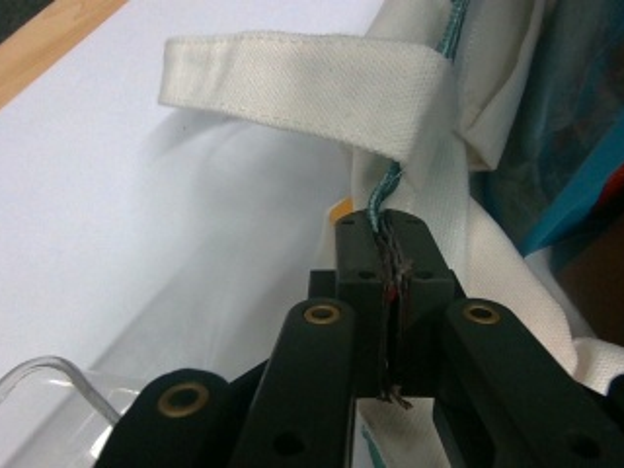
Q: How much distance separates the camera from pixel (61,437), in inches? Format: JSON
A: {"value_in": 6.6}
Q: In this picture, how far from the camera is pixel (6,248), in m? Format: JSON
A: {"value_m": 0.206}
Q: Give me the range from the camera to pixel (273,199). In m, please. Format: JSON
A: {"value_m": 0.194}
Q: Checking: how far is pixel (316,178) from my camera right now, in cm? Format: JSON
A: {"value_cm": 19.5}
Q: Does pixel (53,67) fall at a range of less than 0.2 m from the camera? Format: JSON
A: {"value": false}
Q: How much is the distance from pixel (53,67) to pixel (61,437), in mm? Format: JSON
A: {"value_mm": 200}
